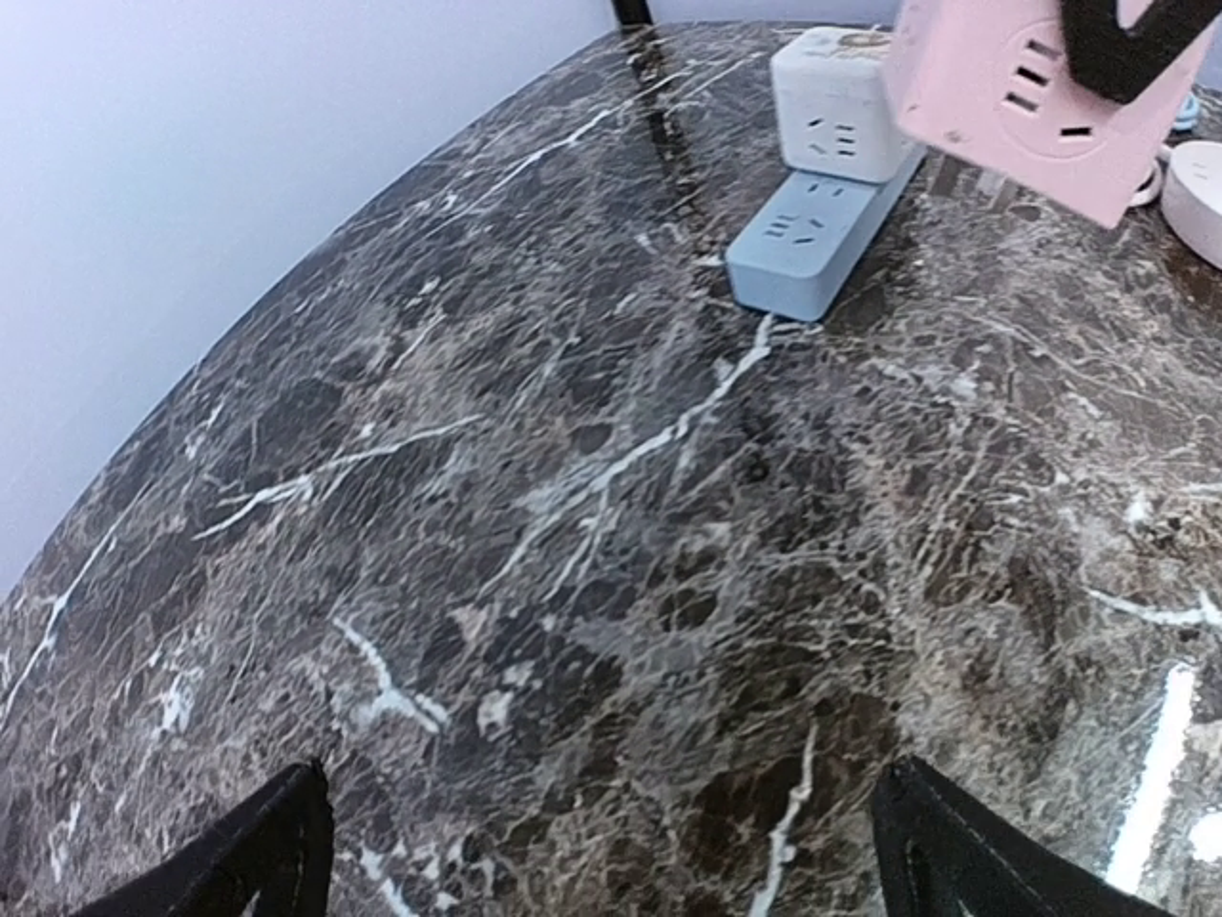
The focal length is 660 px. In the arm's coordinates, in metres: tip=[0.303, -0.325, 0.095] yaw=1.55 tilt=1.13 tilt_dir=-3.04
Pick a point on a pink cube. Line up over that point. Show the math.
Pink cube: at (1022, 98)
Where the gripper would land: (693, 853)
Gap right in the picture ≈ 0.104 m
Gap up in the picture ≈ 0.102 m
Picture right, in the arm's axes = (cos(yaw), sin(yaw)) = (cos(1.55), sin(1.55)) = (0.021, 1.000)
Picture up, in the arm's axes = (-sin(yaw), cos(yaw)) = (-1.000, 0.021)
Move = gap right × picture right + gap up × picture up = 0.104 × (0.021, 1.000) + 0.102 × (-1.000, 0.021) = (-0.100, 0.106) m
New position = tip + move = (0.303, -0.325) + (-0.100, 0.106) = (0.203, -0.219) m
Length of the move = √((-0.100)² + 0.106²) = 0.146 m
Lined up before the move (within 0.02 m)? 0.146 ≥ 0.02, so no
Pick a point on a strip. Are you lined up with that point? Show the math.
Strip: at (816, 239)
Where the gripper would land: (693, 853)
Gap right in the picture ≈ 0.079 m
Gap up in the picture ≈ 0.213 m
Picture right, in the arm's axes = (cos(yaw), sin(yaw)) = (cos(1.55), sin(1.55)) = (0.021, 1.000)
Picture up, in the arm's axes = (-sin(yaw), cos(yaw)) = (-1.000, 0.021)
Move = gap right × picture right + gap up × picture up = 0.079 × (0.021, 1.000) + 0.213 × (-1.000, 0.021) = (-0.211, 0.083) m
New position = tip + move = (0.303, -0.325) + (-0.211, 0.083) = (0.092, -0.242) m
Length of the move = √((-0.211)² + 0.083²) = 0.227 m
Lined up (within 0.02 m)? 0.227 ≥ 0.02, so no
